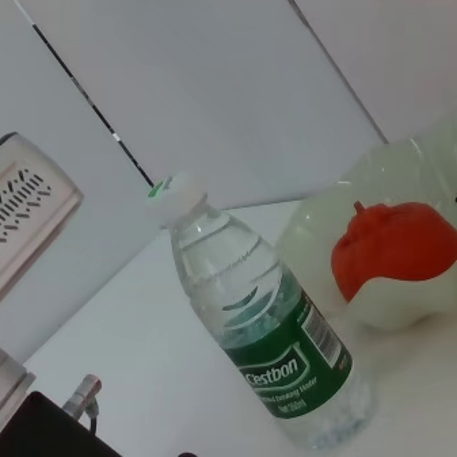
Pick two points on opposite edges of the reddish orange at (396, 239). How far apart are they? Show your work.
Physical size ≈ 8.1 cm
Endpoints: (331, 258), (451, 225)
Apparent size = √((451 - 331)² + (258 - 225)²) = 124 px
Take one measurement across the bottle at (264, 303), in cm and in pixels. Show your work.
Physical size ≈ 5.8 cm
Endpoints: (215, 340), (297, 280)
Apparent size = √((297 - 215)² + (340 - 280)²) = 102 px
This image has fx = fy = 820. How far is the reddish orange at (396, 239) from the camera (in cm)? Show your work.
Depth = focal length × physical size / apparent size = 820 × 8.1 / 124 = 53.6 cm
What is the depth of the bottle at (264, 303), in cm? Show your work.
Depth = focal length × physical size / apparent size = 820 × 5.8 / 102 = 46.6 cm
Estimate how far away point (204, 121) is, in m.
0.883
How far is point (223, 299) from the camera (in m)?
0.458
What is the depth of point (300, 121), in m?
0.768
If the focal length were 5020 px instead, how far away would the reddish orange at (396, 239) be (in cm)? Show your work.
Depth = focal length × physical size / apparent size = 5020 × 8.1 / 124 = 327.9 cm
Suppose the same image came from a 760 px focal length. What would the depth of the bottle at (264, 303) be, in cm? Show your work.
Depth = focal length × physical size / apparent size = 760 × 5.8 / 102 = 43.2 cm
